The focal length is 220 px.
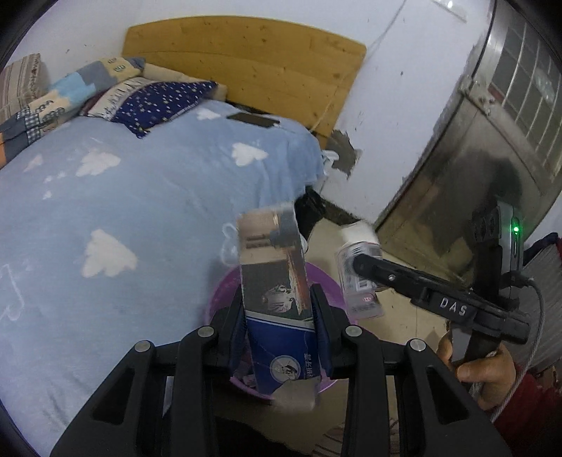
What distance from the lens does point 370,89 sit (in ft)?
1.938

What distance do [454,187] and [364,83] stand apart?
1.809ft

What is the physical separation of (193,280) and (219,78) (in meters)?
0.811

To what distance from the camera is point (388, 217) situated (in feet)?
2.864

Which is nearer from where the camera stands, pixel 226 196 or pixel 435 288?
pixel 435 288

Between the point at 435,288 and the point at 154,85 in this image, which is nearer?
the point at 435,288

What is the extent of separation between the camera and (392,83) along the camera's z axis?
54.3cm

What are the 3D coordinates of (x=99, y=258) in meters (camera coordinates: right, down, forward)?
(-0.260, 0.034, 0.228)

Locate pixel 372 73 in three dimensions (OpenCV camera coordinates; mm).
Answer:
(322, -561, 547)

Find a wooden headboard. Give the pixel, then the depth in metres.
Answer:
(253,60), 0.604 metres

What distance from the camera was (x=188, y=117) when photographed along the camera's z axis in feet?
1.852

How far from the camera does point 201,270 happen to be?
294 mm

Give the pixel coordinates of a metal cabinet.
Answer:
(492, 148)

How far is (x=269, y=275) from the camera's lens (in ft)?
0.329

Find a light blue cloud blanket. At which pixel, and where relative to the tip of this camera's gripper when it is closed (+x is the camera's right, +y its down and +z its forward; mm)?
(123, 211), offset (-264, -74, 163)

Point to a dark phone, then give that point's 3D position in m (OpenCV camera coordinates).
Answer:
(253, 120), at (-0.083, -0.353, 0.597)

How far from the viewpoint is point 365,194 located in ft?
2.865

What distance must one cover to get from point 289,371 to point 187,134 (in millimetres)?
592

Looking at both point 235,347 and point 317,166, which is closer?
point 235,347

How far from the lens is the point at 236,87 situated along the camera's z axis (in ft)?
2.254

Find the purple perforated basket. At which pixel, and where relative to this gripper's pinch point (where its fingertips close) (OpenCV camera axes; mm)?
(225, 292), offset (-74, 43, 147)

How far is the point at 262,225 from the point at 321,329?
2.25 inches
